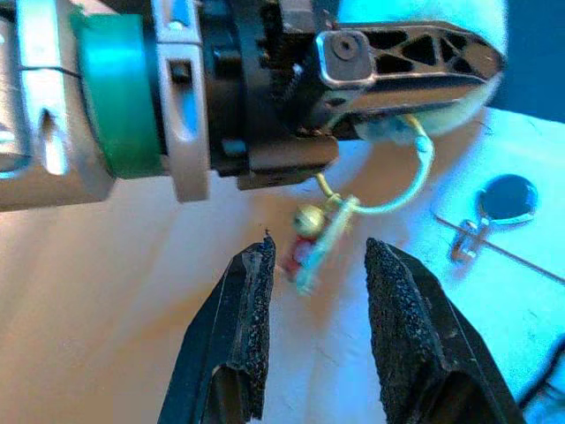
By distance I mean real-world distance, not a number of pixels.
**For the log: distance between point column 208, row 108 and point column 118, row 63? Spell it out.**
One inch

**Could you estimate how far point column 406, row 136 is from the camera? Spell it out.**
Five inches

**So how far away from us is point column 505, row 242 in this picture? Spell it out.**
Five inches

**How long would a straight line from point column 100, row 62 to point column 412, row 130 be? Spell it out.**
Four inches

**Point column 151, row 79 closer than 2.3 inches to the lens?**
No

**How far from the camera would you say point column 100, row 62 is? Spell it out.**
Three inches

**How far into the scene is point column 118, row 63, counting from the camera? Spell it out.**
Three inches

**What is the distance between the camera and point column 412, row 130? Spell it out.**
Five inches

